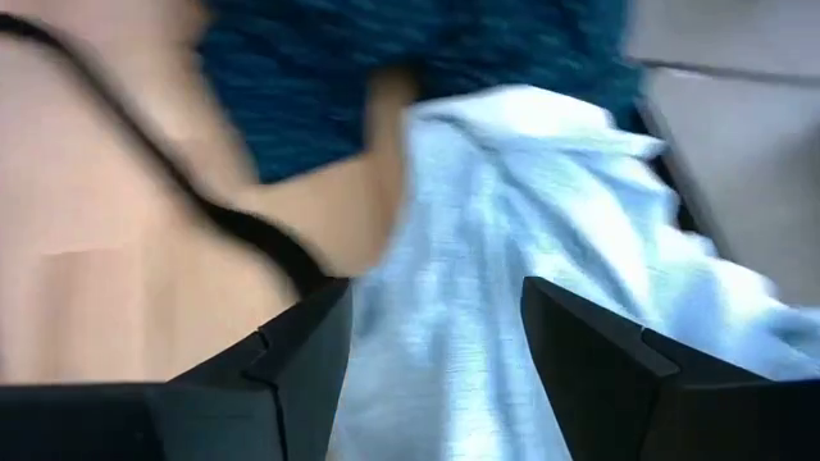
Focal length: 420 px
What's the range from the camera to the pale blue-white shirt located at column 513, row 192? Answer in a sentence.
It's roughly 21.3 centimeters from the lens.
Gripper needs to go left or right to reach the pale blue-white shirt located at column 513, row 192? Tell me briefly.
Should be right.
